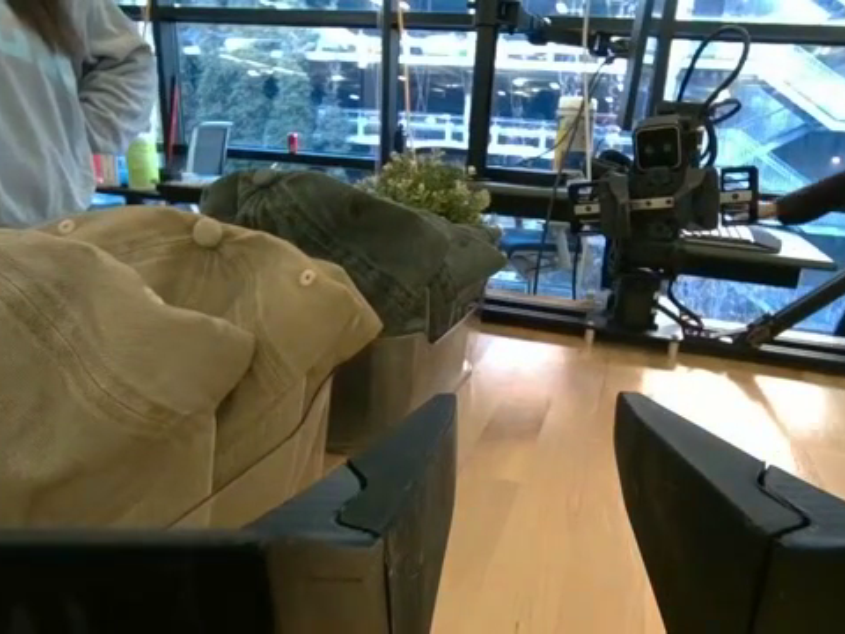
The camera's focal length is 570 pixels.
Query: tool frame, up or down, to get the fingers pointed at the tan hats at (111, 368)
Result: Down.
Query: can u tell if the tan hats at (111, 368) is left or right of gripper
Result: Left.
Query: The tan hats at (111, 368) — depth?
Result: 205 mm.
